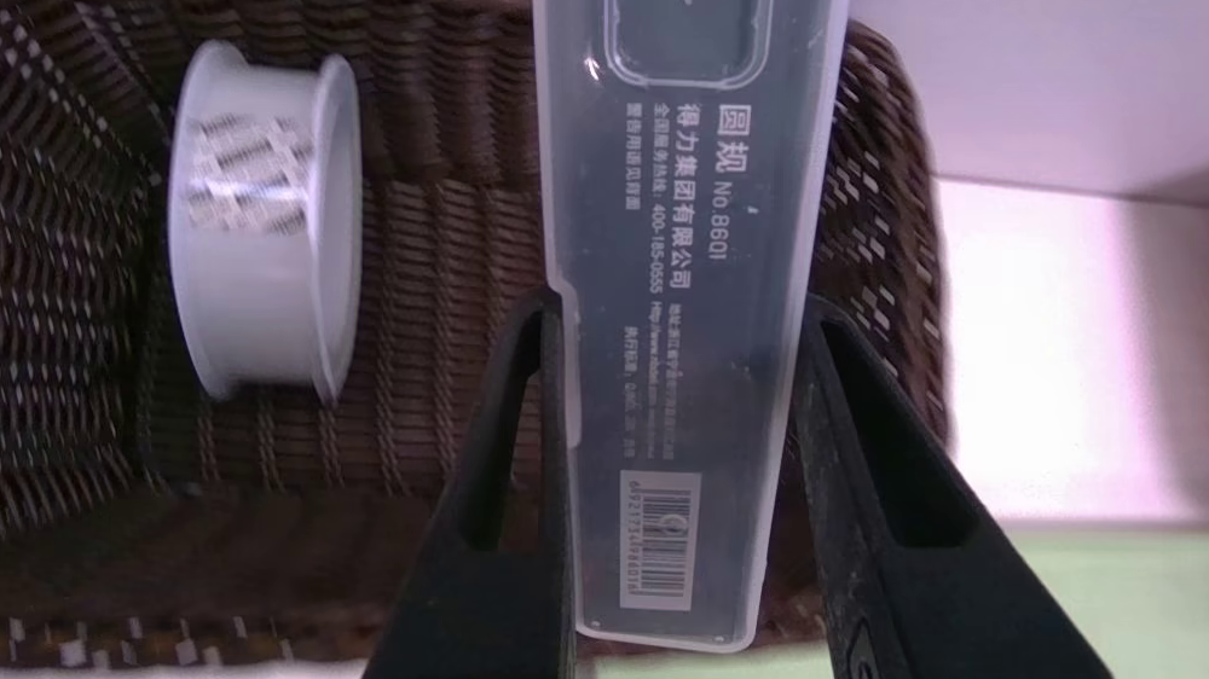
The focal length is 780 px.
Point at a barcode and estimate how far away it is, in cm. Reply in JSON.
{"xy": [660, 493], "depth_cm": 15.4}
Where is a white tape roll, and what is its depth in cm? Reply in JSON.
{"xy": [269, 149], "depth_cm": 20.7}
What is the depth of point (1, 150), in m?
0.233
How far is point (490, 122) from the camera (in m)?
0.291
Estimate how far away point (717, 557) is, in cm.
16.1
